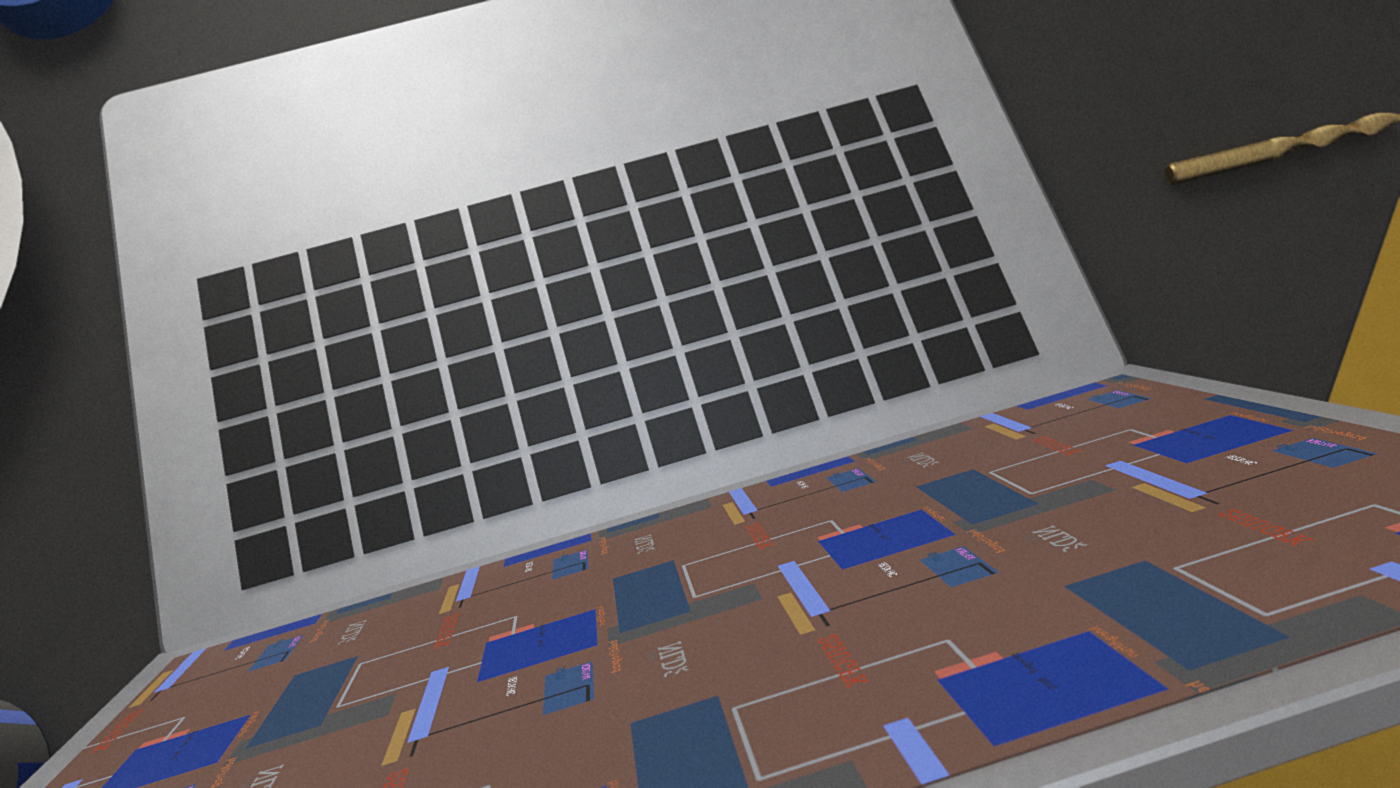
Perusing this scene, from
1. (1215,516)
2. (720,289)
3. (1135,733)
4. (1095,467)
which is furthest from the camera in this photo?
(720,289)

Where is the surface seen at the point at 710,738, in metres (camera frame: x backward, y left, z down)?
(-0.167, -0.002, 0.056)

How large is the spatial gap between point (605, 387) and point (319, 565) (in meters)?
0.104

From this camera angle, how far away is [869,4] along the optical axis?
0.385 m

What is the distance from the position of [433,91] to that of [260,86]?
0.213 ft

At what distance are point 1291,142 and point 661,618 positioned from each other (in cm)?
29.8

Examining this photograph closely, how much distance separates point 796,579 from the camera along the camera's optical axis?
0.740 feet

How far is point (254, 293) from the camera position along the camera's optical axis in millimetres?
348

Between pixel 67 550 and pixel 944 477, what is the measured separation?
27.8 cm

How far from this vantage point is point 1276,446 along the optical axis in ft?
0.741

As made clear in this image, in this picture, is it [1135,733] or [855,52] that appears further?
[855,52]

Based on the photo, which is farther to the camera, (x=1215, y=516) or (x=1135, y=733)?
(x=1215, y=516)

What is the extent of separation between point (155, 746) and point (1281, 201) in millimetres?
388

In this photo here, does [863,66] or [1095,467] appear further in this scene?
[863,66]

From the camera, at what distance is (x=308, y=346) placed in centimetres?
34.1

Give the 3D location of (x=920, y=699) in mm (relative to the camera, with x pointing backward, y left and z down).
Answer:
(-161, -35, 48)

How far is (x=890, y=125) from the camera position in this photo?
365mm

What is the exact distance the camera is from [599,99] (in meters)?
0.373

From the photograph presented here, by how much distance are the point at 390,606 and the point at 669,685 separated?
0.129 m

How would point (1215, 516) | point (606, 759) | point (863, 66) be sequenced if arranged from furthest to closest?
point (863, 66), point (1215, 516), point (606, 759)

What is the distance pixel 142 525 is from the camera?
0.334 m

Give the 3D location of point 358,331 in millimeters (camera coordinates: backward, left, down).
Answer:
(-343, 115, -21)

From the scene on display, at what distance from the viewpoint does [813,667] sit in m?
0.182
